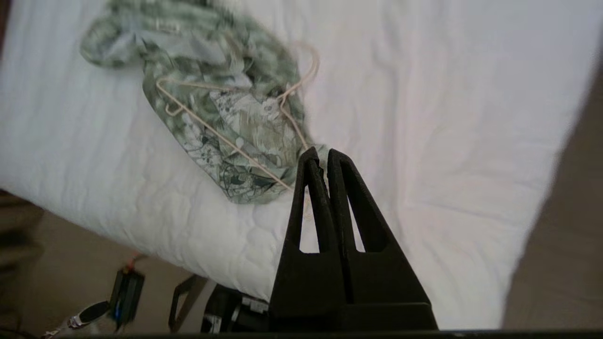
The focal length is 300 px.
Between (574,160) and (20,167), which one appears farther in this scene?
(574,160)

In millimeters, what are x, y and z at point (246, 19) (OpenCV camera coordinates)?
(-100, -271, 536)

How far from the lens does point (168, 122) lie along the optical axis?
54.5 centimetres

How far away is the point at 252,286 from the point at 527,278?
0.920 m

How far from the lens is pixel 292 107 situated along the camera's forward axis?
20.49 inches

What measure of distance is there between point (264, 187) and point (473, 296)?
1.264 feet

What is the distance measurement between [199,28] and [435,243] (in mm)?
551

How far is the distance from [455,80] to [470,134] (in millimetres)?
89

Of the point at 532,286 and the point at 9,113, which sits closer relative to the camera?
the point at 9,113

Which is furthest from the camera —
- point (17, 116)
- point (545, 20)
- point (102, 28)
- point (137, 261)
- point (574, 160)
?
point (137, 261)

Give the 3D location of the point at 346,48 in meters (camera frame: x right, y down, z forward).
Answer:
(0.073, -0.208, 0.513)

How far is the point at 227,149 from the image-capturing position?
52.9cm

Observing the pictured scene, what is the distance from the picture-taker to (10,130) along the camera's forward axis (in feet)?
2.284

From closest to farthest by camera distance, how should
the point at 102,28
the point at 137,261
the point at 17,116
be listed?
the point at 102,28
the point at 17,116
the point at 137,261

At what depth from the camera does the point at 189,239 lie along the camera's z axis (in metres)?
0.595

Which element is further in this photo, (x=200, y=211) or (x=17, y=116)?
(x=17, y=116)

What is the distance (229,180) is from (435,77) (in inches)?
14.86

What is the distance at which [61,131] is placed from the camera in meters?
0.665

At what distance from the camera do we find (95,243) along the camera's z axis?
1.475 metres

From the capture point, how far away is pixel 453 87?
47.2cm

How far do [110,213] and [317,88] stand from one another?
51.1 cm

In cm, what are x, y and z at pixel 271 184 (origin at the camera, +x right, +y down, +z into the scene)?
(-5.5, 2.4, 52.6)

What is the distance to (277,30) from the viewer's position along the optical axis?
54.8 cm
